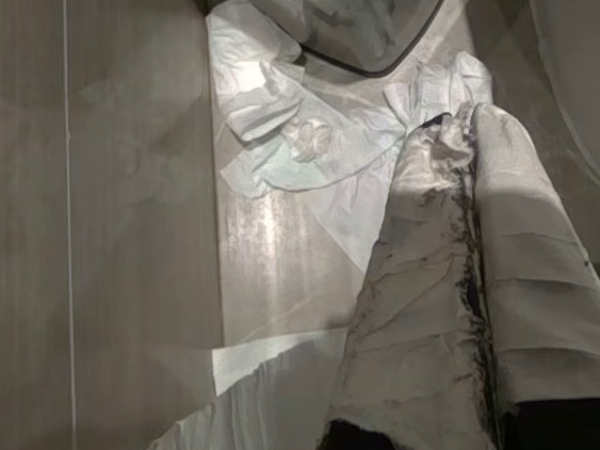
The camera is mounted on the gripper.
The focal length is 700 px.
Measured from the camera, the spot at 148,248 is 21.9 inches away.
Measured from the camera, the spot at 225,220 is 27.7 inches away.
Measured from the camera, the spot at 142,384 is 20.9 inches away.
